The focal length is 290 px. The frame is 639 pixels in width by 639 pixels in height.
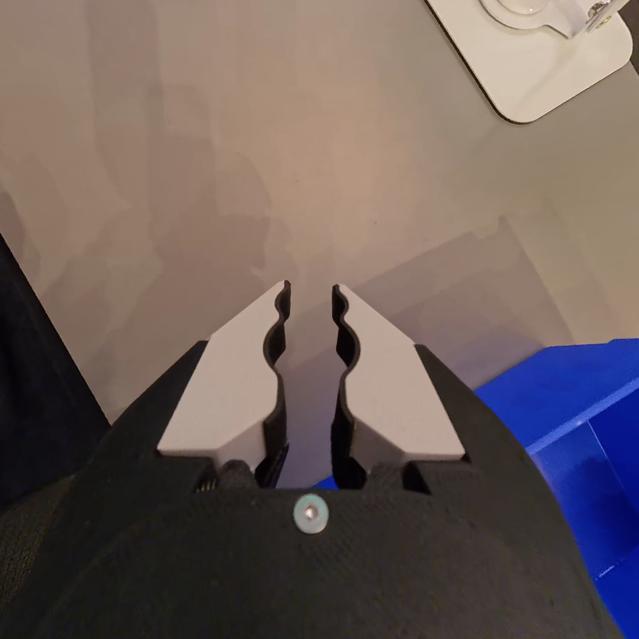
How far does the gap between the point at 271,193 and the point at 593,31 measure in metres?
0.350

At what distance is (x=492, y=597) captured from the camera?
0.043 meters

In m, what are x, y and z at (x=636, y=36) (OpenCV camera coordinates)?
(0.314, -0.282, 0.296)

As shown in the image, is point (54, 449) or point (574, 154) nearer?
point (54, 449)

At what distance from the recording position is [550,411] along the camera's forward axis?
164 millimetres

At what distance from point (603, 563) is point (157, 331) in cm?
41.3

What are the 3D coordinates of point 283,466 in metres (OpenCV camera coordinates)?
(-0.029, 0.114, 0.226)

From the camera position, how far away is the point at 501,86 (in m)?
0.268

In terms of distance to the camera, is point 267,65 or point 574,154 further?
point 574,154

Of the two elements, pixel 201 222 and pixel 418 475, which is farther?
pixel 201 222

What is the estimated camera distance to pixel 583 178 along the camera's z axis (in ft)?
0.913

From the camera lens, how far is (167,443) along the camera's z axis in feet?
0.210

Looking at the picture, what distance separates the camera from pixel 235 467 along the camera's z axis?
0.196ft

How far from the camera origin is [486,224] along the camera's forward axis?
0.262 meters

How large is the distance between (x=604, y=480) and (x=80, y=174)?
49.8 cm

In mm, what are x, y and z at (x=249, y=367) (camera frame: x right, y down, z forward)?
(-21, 14, 84)

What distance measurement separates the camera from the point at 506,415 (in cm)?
18.2

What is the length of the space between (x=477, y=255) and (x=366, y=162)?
12.7cm

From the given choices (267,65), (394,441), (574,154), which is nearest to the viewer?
(394,441)

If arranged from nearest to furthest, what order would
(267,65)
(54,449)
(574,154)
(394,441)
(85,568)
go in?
1. (85,568)
2. (394,441)
3. (54,449)
4. (267,65)
5. (574,154)

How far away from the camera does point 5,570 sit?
0.445 feet

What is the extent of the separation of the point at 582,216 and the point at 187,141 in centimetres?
35.7

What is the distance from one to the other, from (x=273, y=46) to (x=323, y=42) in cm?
4.4
